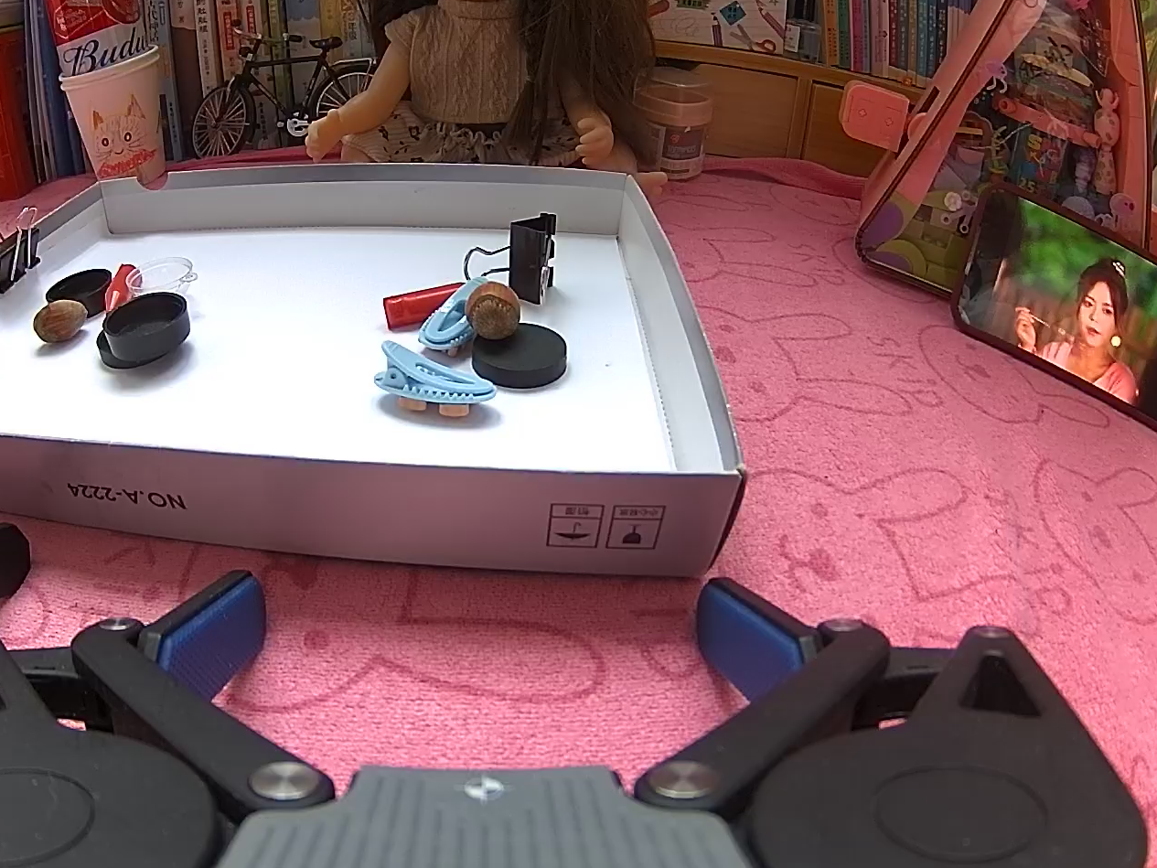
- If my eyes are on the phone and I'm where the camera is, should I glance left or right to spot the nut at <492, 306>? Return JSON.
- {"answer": "left"}
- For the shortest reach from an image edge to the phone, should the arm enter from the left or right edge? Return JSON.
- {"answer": "right"}
